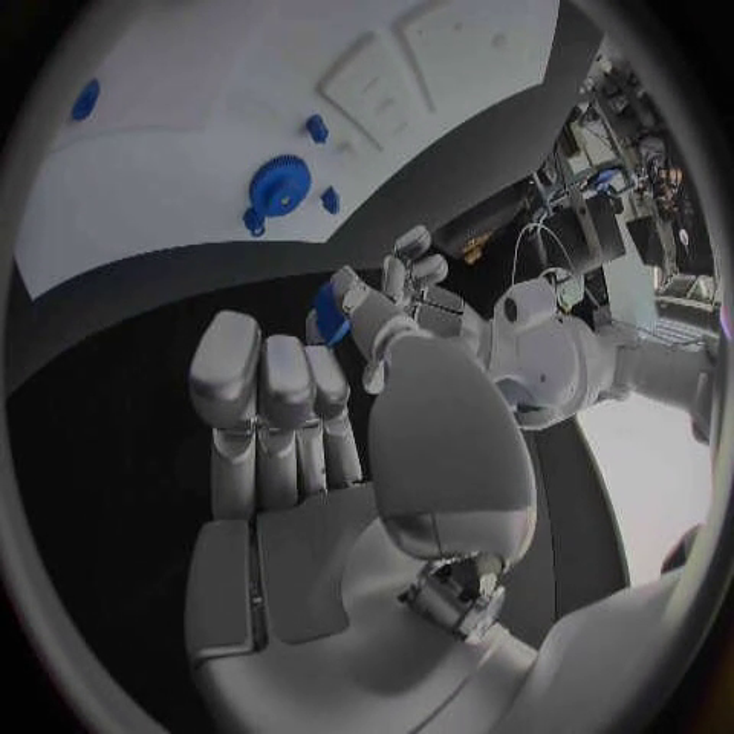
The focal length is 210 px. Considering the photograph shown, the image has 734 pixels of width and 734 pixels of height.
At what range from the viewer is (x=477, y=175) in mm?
333

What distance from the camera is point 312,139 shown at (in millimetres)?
123

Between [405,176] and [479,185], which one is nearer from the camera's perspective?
[405,176]

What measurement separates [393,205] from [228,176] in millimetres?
306

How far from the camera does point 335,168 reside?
7.26 inches

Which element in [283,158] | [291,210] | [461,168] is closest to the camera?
[283,158]

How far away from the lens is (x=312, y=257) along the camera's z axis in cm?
38.4

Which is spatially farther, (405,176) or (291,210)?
(405,176)

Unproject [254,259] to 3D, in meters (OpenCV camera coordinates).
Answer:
(-0.160, -0.128, 0.270)

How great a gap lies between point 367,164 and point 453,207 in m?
0.40

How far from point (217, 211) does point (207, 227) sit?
0.02 m

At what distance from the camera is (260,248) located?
0.26m

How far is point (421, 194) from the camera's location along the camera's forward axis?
1.137ft

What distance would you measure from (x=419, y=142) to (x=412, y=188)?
13.1 centimetres

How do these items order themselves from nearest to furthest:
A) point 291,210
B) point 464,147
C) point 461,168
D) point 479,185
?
1. point 291,210
2. point 464,147
3. point 461,168
4. point 479,185

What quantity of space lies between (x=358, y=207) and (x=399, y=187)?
0.250 feet

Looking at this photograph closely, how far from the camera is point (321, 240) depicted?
326 millimetres

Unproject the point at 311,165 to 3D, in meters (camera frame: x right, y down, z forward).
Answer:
(-0.050, -0.158, 0.165)

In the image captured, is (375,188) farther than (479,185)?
No

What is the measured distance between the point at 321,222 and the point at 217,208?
158 mm

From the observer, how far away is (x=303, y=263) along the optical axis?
0.39 meters

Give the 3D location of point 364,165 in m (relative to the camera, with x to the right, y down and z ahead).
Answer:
(0.004, -0.188, 0.200)

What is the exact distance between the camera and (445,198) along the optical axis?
0.40m
